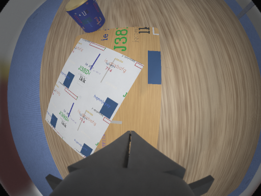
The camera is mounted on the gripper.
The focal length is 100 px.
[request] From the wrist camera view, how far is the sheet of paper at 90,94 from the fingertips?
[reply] ~13.9 centimetres
